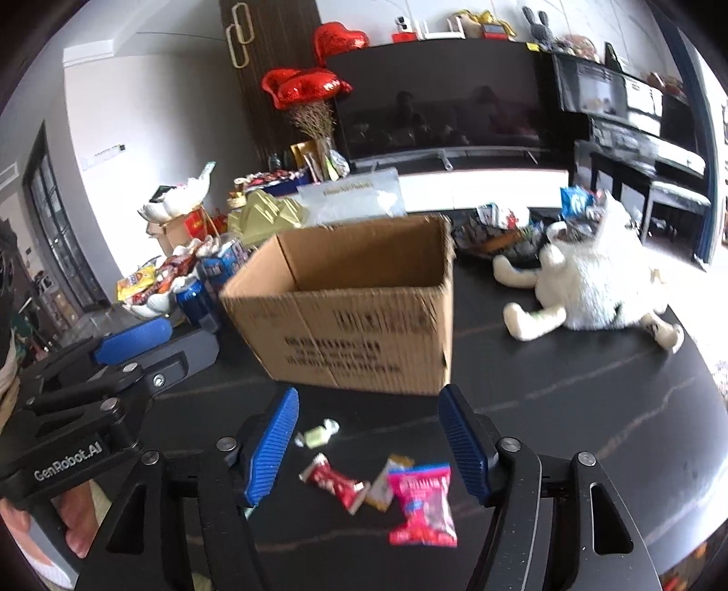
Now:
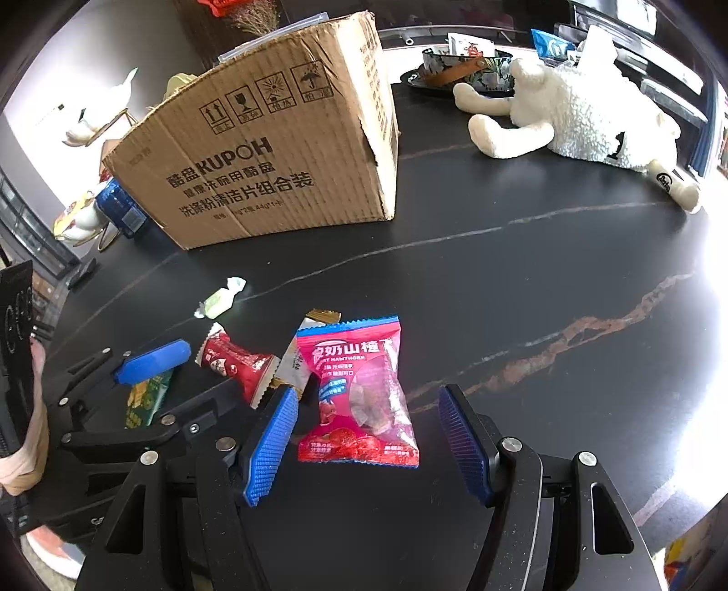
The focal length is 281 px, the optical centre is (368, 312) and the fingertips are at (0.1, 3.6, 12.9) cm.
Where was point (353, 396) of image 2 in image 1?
[424, 509]
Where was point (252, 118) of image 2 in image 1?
[373, 331]
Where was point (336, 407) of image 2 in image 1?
[416, 515]
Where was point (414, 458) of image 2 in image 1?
[454, 541]
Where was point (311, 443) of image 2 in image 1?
[397, 533]
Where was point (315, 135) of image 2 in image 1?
[412, 349]
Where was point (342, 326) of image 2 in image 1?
[417, 469]
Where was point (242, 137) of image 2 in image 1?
[360, 337]
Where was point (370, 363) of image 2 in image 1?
[433, 490]
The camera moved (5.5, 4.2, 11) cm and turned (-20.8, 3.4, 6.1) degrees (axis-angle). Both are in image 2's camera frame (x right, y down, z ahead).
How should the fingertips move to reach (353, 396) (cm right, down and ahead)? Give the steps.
Same point in image 1: (424, 509)
Lens distortion: too large to triangulate
Depth by eye ≈ 12.9 cm
Right of the camera = (x − centre x) × depth ÷ focal length = (353 − 368) × 12.9 ÷ 281 = -0.7 cm
Down from the camera = (y − centre y) × depth ÷ focal length = (396 − 312) × 12.9 ÷ 281 = 3.9 cm
From the fingertips = (right, down, depth) − fingertips = (-0.7, 3.9, 12.9) − (0.1, 3.6, 12.9) = (-0.8, 0.3, 0.0) cm
Between the fingers? yes
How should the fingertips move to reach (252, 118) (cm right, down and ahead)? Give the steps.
Same point in image 1: (373, 331)
Lens distortion: too large to triangulate
Depth by eye ≈ 12.6 cm
Right of the camera ≈ -6.8 cm
Down from the camera ≈ -11.5 cm
From the fingertips = (right, down, depth) − fingertips = (-6.8, -11.5, 12.6) − (0.1, 3.6, 12.9) = (-6.9, -15.1, -0.3) cm
Between the fingers? no
